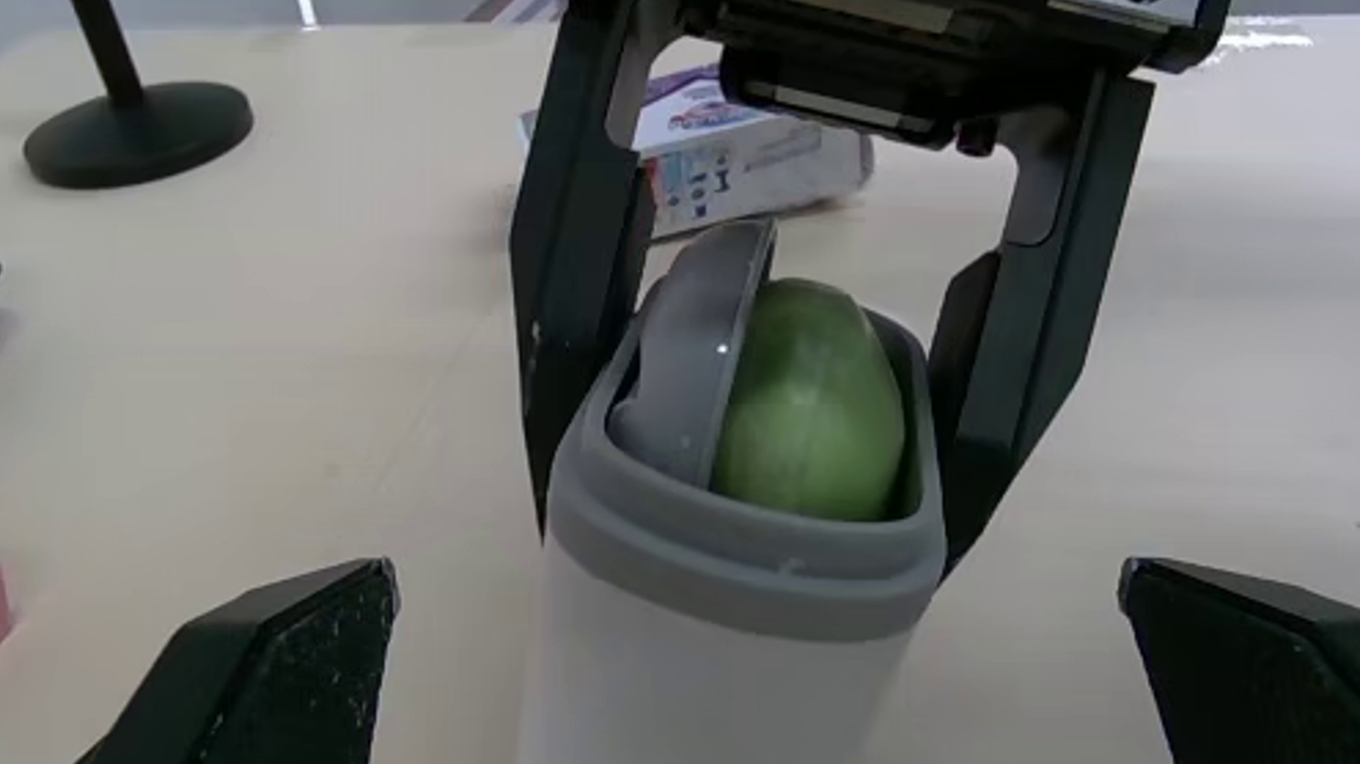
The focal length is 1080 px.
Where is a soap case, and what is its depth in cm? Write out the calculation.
Location: (718, 704)
Edge pixels: (546, 527), (887, 685)
Apparent size = sqrt((887 - 546)**2 + (685 - 527)**2) = 376 px
Real size ~ 4.0 cm
Distance = focal length * real size / apparent size = 1080 * 4.0 / 376 = 11.5 cm
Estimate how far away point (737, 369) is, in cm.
11.6
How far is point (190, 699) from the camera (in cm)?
6.8
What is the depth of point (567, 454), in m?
0.11
